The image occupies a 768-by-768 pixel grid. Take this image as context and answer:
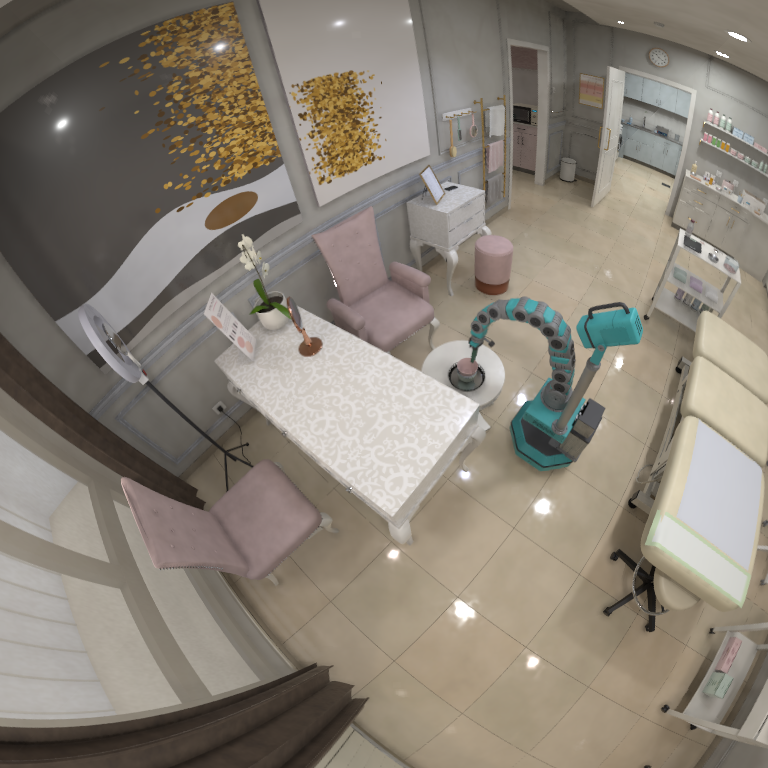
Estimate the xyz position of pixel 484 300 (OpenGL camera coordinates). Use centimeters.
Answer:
(87.5, 72.7, -278.2)

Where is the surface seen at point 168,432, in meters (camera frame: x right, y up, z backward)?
(-1.442, -0.324, -1.918)

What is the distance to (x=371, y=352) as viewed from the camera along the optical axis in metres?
1.62

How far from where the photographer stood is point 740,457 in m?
1.03

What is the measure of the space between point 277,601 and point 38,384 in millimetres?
1711

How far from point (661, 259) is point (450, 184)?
108.33 inches

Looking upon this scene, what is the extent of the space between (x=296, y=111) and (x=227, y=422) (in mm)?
2117

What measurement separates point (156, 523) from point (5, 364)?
3.104 ft

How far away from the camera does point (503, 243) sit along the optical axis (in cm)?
250.8

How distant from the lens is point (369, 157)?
1929 mm

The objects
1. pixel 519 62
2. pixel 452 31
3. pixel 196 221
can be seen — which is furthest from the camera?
pixel 519 62

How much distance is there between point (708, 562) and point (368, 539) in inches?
69.81

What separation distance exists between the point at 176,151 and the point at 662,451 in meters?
3.20

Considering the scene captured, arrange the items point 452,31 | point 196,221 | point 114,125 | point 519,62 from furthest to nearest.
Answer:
1. point 519,62
2. point 452,31
3. point 196,221
4. point 114,125

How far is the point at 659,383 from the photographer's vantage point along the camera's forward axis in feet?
6.61

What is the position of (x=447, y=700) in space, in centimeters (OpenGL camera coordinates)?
(33.2, -165.6, -118.4)

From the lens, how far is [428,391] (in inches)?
56.63

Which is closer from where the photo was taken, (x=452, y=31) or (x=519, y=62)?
(x=452, y=31)

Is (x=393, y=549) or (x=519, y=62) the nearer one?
(x=393, y=549)

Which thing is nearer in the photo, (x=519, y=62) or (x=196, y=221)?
(x=196, y=221)

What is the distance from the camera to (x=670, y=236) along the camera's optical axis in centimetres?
311.6

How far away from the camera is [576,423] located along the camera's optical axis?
1.53 meters

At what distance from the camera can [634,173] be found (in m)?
4.47
